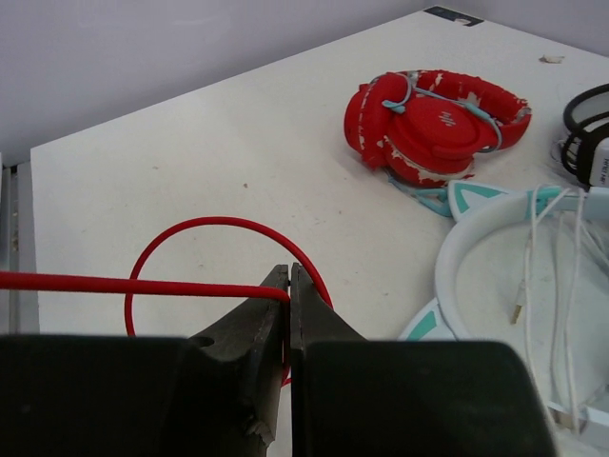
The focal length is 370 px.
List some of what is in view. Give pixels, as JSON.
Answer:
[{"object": "thin red cable", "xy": [143, 285]}]

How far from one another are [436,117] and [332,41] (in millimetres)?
400

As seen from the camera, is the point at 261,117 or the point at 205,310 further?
the point at 261,117

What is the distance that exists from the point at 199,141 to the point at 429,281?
317mm

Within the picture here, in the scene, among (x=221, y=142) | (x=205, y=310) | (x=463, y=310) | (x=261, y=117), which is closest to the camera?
(x=463, y=310)

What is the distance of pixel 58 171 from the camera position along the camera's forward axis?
1.457 ft

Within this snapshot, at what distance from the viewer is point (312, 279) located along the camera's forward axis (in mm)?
126

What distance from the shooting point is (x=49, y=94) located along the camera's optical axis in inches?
19.04

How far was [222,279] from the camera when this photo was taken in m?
0.306

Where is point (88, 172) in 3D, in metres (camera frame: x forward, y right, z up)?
(0.435, -0.256, 0.072)

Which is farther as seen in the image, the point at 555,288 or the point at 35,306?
the point at 35,306

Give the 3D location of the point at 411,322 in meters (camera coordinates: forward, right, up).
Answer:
(0.236, 0.068, -0.056)

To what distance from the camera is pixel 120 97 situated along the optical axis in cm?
52.7

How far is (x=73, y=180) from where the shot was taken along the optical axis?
0.428 metres

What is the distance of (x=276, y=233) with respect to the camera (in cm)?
32.3

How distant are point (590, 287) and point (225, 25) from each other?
543mm

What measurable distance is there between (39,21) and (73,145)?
0.469ft

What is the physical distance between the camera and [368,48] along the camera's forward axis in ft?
1.897
